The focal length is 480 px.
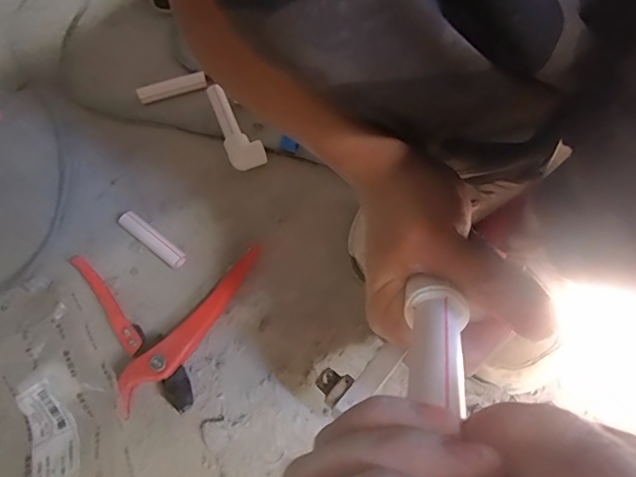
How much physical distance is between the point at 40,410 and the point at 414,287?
0.41 metres

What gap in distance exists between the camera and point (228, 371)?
1.609ft

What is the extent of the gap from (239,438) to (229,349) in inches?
3.43

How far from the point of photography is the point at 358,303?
522 mm

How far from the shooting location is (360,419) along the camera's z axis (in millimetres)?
143

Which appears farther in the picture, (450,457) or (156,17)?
(156,17)

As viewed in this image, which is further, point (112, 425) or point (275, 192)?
point (275, 192)

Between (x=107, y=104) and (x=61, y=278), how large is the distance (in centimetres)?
23.9

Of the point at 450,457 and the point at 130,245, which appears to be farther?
the point at 130,245

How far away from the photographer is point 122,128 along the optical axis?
24.35 inches

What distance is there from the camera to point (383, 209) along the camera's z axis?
0.25 meters

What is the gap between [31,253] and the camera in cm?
53.7

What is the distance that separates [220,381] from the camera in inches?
19.14

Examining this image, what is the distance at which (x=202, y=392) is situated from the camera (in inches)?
18.95

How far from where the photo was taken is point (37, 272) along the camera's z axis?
525 mm

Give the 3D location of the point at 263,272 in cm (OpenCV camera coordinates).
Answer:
(-6.1, 3.7, 53.2)

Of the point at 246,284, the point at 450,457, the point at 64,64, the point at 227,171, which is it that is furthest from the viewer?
the point at 64,64

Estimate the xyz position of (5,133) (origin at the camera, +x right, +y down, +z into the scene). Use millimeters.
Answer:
(-399, -134, 610)

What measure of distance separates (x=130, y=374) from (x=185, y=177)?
0.24 m

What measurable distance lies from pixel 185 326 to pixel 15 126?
0.36m

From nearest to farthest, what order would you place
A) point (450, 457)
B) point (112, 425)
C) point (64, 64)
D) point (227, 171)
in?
point (450, 457) < point (112, 425) < point (227, 171) < point (64, 64)

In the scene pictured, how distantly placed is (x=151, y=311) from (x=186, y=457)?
0.505ft

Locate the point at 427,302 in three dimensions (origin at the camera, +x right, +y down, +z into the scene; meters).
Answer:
(0.049, 0.029, 0.215)
